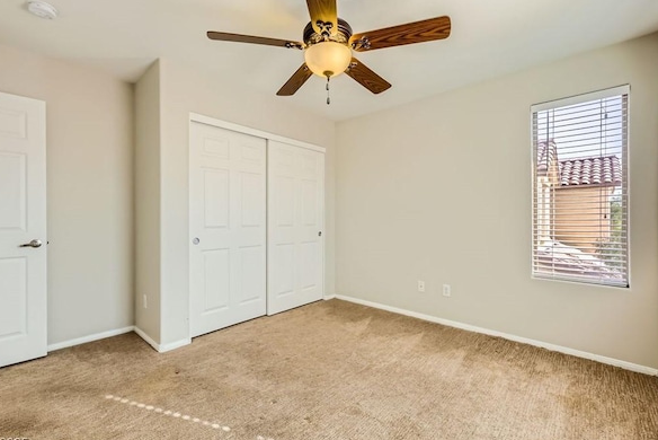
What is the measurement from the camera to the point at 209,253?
308cm

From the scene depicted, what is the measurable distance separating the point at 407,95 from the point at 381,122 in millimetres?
543

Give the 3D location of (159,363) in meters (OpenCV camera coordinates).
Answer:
(-1.33, 1.12, 2.46)

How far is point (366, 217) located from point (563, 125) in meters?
2.18

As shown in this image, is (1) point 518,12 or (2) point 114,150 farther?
(2) point 114,150

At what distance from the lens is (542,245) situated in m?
2.80

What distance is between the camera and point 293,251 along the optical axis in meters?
3.91

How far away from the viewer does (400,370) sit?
2409 millimetres

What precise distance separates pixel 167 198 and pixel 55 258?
1083mm

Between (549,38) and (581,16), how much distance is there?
26 cm

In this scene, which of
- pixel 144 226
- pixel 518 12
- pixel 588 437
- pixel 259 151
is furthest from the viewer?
pixel 259 151

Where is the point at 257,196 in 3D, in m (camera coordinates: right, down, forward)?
(-0.80, -0.26, 3.50)

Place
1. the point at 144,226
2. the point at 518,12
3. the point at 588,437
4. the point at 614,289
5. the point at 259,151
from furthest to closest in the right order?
the point at 259,151 → the point at 144,226 → the point at 614,289 → the point at 518,12 → the point at 588,437

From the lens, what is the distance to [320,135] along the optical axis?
13.8 feet

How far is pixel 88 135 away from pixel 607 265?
454 cm

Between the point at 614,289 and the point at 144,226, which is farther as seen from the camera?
the point at 144,226

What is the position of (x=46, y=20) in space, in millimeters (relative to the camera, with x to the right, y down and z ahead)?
(-1940, -1368, 2121)

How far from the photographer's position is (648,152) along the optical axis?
2.30 metres

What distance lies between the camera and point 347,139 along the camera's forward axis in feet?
14.0

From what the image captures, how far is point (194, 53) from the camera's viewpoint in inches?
101

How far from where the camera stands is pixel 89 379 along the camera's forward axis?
2.22 metres

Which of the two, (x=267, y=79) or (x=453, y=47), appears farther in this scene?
(x=267, y=79)

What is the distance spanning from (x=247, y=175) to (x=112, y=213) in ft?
4.37
